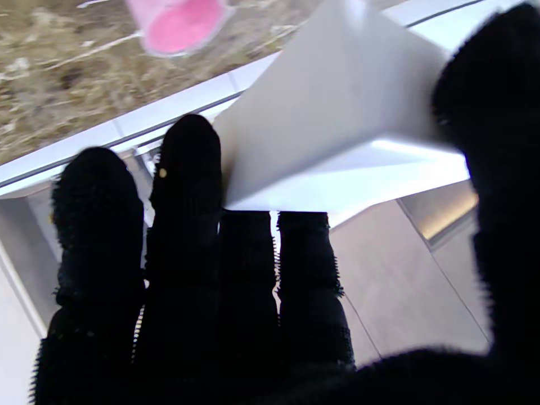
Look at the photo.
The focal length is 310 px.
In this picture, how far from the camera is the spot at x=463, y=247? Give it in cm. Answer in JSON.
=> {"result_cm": 73.2}
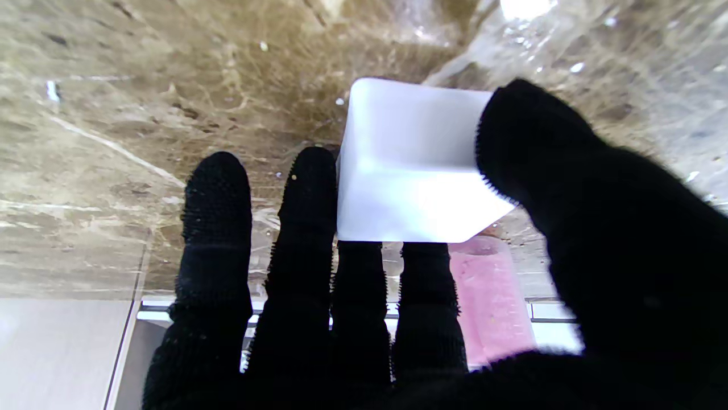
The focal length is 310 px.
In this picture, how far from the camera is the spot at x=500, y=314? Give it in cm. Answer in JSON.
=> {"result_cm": 18.7}
